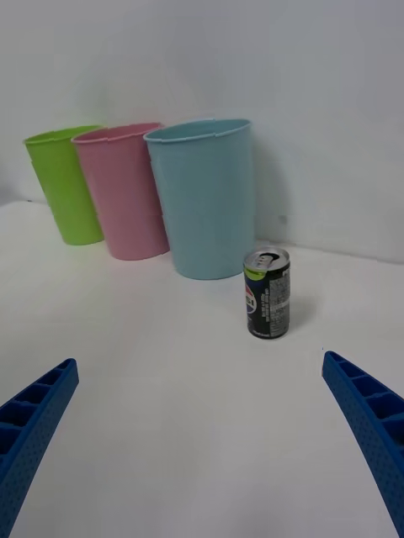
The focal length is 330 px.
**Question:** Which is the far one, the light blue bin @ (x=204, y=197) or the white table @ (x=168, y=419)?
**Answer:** The light blue bin.

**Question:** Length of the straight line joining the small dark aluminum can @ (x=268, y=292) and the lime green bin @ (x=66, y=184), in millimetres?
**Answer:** 480 mm.

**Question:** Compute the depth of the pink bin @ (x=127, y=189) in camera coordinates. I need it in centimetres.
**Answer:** 55.1 cm.

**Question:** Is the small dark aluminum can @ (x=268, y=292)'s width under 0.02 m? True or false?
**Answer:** False.

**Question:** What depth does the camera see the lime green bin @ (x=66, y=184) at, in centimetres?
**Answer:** 64.7 cm.

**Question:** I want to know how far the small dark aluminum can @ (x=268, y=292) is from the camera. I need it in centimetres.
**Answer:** 36.4 cm.

